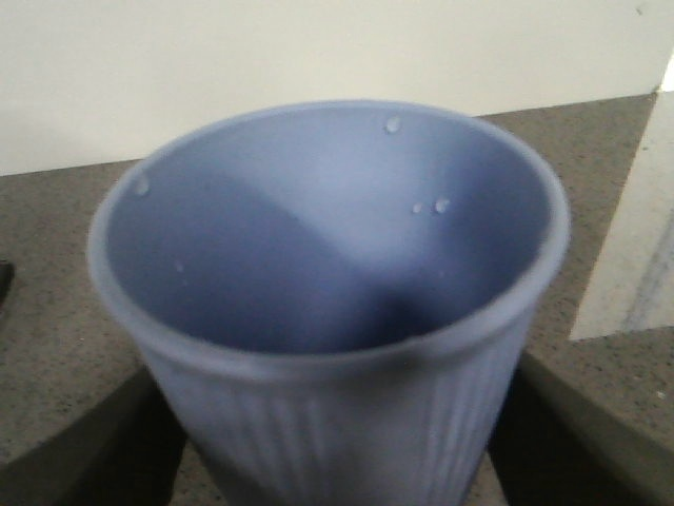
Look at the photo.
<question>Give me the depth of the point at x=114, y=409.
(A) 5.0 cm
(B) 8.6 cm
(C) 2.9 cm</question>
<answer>(B)</answer>
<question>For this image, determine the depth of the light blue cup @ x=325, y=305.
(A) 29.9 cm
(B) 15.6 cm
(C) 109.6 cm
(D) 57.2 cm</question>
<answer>(B)</answer>
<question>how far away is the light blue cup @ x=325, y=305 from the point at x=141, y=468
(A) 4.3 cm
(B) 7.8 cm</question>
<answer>(B)</answer>
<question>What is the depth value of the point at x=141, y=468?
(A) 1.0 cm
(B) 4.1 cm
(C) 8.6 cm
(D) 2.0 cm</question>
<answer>(C)</answer>
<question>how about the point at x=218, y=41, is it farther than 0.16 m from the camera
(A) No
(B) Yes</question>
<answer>(B)</answer>
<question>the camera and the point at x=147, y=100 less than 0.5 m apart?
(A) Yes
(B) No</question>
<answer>(A)</answer>
